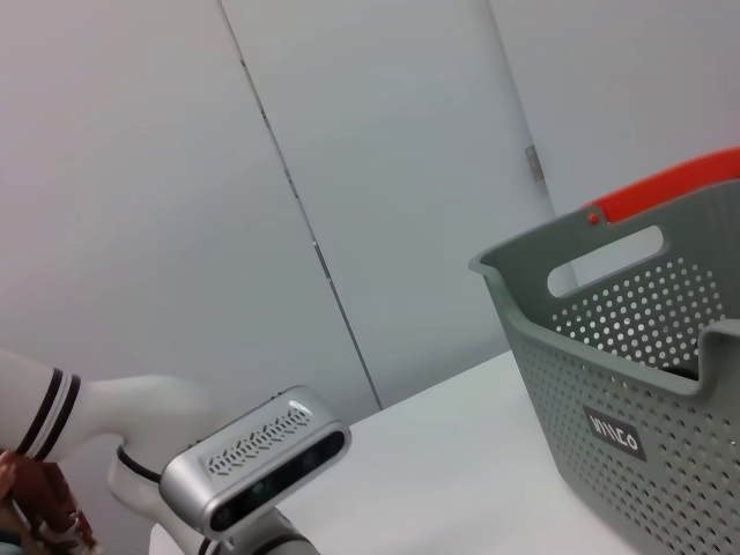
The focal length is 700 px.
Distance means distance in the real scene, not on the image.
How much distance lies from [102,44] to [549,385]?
630 mm

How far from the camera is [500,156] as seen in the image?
900 mm

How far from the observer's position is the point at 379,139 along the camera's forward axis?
87.4cm

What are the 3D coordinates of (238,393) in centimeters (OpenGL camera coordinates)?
(-18.0, -14.7, -91.4)

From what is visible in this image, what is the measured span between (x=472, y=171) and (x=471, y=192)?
2.7cm

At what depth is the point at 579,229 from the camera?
592mm

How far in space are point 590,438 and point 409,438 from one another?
13.03 inches

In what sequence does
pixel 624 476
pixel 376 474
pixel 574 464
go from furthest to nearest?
pixel 376 474
pixel 574 464
pixel 624 476

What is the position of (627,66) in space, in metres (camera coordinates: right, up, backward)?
(0.243, 0.208, -0.687)

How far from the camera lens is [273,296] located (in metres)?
0.90

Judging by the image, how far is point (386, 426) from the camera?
0.82 metres

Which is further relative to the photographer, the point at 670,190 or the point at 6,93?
the point at 6,93

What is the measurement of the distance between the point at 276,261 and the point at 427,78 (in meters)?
0.29

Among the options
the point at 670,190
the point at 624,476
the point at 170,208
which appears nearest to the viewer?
the point at 624,476

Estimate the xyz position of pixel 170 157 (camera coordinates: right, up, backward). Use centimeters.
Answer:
(-24.6, 14.6, -83.9)

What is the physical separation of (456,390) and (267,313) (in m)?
0.26

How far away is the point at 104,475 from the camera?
2.980ft

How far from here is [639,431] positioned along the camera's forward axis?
38.6 cm

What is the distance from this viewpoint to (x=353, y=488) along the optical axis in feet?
2.32

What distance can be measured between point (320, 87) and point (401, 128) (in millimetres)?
111

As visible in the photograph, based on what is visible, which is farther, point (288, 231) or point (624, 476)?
point (288, 231)

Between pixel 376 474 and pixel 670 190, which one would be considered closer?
pixel 670 190

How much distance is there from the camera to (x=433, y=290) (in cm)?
92.7
